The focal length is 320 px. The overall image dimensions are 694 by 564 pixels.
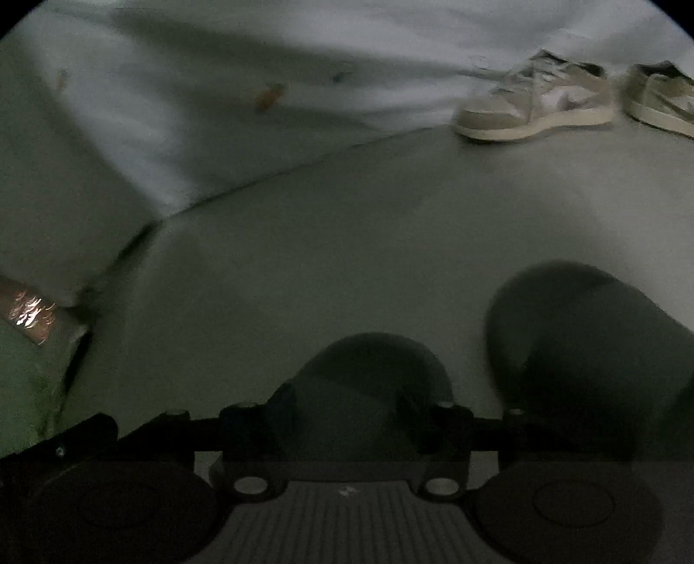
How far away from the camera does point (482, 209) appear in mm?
293

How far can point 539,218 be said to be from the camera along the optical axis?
0.259 m

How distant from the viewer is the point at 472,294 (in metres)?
0.246

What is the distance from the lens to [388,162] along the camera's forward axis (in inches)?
16.17

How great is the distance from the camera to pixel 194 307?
1.297ft

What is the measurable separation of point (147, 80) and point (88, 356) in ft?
1.736

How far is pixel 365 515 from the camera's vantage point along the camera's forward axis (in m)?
0.050

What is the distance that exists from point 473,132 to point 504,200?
0.107 m

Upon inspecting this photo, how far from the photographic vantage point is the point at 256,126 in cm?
45.9

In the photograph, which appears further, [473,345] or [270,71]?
[270,71]

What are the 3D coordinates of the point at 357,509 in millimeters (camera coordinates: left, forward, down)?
(-1, 51, 38)

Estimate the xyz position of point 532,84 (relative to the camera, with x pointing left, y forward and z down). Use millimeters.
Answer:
(-212, 266, -257)

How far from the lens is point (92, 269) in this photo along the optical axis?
2.019ft

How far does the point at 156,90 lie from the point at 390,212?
465mm

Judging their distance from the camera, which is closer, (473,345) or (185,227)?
(473,345)

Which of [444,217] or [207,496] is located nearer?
[207,496]

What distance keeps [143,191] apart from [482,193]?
0.671 metres
